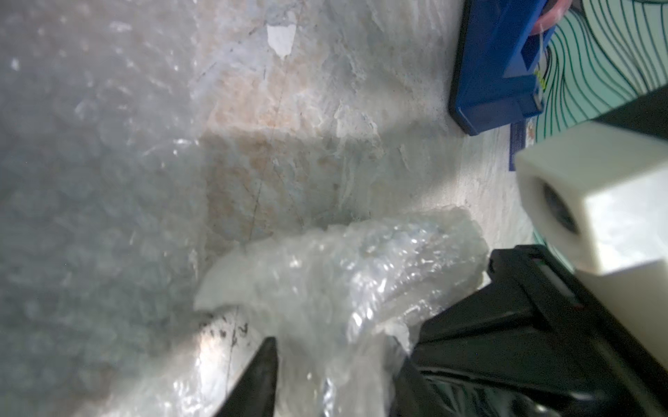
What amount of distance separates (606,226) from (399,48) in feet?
0.578

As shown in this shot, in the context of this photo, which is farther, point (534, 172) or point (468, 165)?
point (468, 165)

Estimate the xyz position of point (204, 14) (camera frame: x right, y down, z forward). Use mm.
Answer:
(-54, -79, 100)

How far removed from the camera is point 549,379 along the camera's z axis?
0.290 ft

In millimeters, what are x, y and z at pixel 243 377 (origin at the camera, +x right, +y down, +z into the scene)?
(-27, 48, 73)

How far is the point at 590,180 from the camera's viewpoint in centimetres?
6.3

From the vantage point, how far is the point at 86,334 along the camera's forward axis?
8.3cm

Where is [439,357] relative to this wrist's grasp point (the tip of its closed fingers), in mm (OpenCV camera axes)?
(52, 15, 16)

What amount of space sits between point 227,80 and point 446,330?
6.07 inches

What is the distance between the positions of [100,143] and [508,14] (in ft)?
1.042

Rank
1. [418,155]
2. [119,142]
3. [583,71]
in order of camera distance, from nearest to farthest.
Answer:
[119,142], [418,155], [583,71]

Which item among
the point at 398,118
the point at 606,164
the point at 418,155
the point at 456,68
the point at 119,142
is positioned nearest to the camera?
the point at 606,164

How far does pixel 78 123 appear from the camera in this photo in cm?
7.9

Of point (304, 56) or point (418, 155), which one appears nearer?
point (304, 56)

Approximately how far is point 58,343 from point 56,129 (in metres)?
0.067

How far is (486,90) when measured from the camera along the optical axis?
0.723 feet

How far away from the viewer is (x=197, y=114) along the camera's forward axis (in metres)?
0.101

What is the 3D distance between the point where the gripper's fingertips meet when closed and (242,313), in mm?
50

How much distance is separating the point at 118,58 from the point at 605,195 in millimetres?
157

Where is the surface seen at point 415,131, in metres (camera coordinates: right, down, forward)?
(0.076, -0.066, 0.207)

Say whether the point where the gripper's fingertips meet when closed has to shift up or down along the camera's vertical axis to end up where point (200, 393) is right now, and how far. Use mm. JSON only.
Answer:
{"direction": "down", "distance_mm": 29}

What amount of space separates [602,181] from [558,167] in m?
0.011

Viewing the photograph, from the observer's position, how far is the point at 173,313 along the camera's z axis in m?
0.099

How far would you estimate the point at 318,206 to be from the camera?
14.4 cm

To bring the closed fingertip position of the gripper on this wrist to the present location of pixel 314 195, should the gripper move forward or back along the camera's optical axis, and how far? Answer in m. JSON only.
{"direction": "forward", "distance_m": 0.046}

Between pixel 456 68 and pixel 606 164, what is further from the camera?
pixel 456 68

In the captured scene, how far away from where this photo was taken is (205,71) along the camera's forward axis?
102mm
